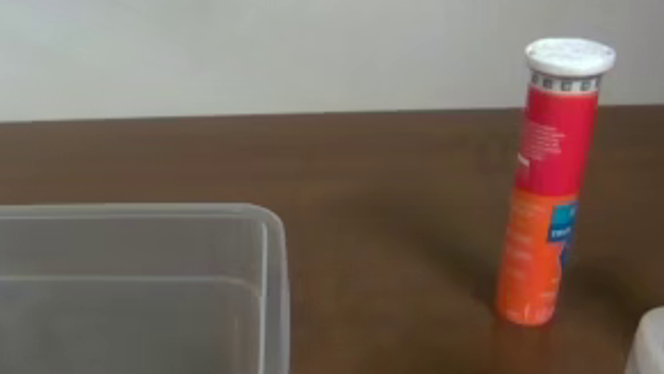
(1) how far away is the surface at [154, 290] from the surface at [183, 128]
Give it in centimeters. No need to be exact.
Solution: Approximately 33 centimeters
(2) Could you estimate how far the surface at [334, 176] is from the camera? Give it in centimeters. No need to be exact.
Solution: Approximately 54 centimeters
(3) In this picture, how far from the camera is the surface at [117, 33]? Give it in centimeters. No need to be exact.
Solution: Approximately 60 centimeters
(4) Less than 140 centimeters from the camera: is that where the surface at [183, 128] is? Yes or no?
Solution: Yes
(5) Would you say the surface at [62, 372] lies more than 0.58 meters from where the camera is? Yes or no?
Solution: No
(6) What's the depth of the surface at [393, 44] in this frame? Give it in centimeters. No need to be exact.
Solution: Approximately 63 centimeters
